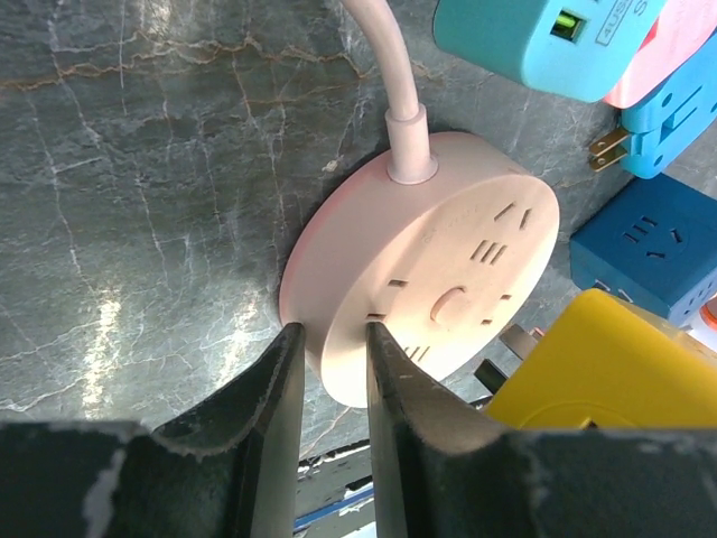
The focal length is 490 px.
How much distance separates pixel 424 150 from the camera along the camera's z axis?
0.422ft

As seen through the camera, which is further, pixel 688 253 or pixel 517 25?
pixel 688 253

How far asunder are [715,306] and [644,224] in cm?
43.4

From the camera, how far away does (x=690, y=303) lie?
0.250m

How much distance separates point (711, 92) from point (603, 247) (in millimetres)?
82

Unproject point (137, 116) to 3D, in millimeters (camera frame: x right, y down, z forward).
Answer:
(-46, -32, 99)

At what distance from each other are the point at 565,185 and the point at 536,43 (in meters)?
0.129

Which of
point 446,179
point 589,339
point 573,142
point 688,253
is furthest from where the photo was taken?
point 688,253

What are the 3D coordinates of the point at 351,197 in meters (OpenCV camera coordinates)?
(-0.002, -0.020, 0.138)

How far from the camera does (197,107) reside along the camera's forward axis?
0.347 ft

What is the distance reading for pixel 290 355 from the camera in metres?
0.113

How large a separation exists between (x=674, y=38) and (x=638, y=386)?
5.80 inches

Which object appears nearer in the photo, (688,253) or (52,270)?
(52,270)

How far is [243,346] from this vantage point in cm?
16.4

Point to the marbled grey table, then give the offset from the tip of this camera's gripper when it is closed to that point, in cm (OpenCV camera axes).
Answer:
(25, 224), offset (-6.3, -2.8, -5.0)

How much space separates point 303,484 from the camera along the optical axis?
0.869ft

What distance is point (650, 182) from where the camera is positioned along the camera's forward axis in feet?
0.855

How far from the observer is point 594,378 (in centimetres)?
8.6
